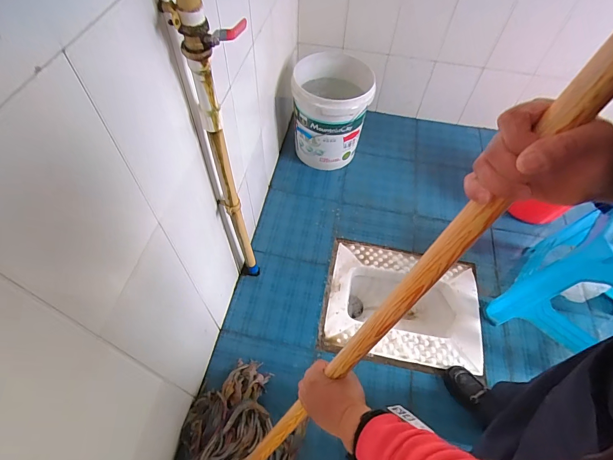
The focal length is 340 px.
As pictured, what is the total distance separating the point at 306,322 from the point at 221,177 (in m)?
0.56

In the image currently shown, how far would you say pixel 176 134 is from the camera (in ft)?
2.24

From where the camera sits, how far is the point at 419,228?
1.33 metres

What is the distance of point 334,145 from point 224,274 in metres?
0.67

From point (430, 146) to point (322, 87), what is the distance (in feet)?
1.85

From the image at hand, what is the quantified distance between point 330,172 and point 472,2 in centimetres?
76.9

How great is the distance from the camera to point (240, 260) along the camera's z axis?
113.8 cm

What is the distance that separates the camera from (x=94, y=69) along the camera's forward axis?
0.53 meters

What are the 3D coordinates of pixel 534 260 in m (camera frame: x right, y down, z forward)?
(0.704, 0.095, 1.062)

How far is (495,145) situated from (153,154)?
24.99 inches

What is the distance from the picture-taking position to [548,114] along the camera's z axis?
0.805ft

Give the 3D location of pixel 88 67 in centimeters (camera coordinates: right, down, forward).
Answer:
(-33.0, -24.6, 52.0)

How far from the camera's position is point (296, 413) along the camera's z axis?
53.7 cm

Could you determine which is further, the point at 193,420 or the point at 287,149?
the point at 287,149

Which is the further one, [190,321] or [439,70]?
[439,70]

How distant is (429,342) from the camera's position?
1.09m

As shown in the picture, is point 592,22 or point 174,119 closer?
point 174,119

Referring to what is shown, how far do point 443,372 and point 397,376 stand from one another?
0.465 ft

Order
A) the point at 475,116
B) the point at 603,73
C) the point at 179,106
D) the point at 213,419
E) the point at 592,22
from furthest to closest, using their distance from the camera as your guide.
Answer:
1. the point at 475,116
2. the point at 592,22
3. the point at 213,419
4. the point at 179,106
5. the point at 603,73

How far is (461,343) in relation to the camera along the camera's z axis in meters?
1.09

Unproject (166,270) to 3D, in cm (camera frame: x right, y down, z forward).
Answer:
(-34.3, 9.9, 84.3)

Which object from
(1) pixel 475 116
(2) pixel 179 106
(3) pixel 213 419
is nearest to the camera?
(2) pixel 179 106

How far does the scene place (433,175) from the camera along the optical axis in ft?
4.85
